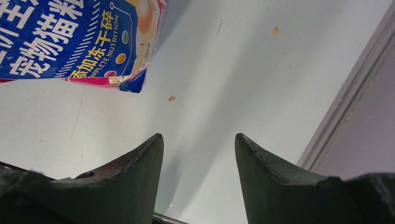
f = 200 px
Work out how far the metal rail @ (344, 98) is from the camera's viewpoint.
14.7 inches
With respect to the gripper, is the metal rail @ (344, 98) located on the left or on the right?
Right
